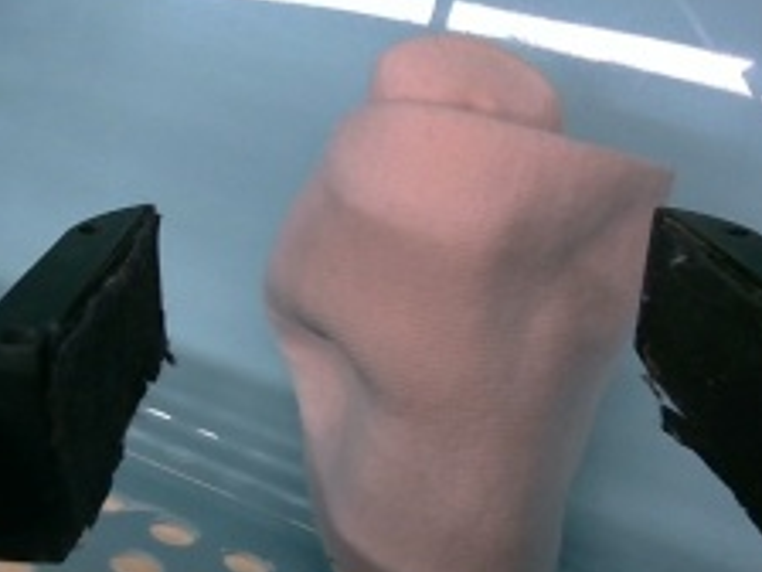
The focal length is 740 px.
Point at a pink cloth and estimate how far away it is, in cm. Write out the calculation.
Location: (454, 277)
Edges: (269, 279), (604, 382)
Size in the image = √((604 - 269)² + (382 - 279)²) = 350 px
Physical size ≈ 5.6 cm
Depth = focal length · physical size / size in the image = 740 · 5.6 / 350 = 11.8 cm
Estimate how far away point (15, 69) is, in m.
0.177
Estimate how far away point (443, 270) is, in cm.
10.9
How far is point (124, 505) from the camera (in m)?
0.141
